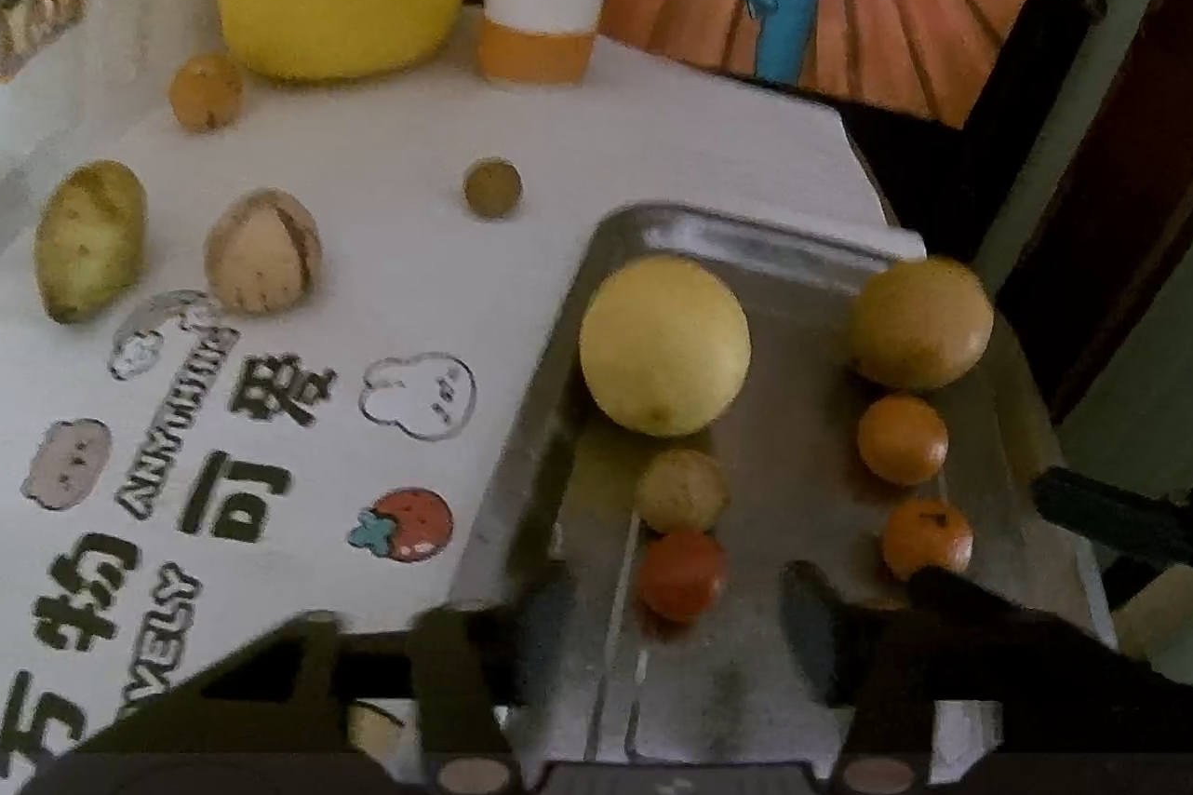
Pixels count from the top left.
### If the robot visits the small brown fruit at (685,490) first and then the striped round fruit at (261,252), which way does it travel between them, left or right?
left

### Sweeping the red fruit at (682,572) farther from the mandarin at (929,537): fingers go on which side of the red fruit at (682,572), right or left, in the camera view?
right

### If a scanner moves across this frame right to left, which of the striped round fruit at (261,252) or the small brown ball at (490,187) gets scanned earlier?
the small brown ball

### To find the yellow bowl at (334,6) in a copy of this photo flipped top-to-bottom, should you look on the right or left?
left

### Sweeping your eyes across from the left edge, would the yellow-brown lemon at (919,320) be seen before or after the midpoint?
after

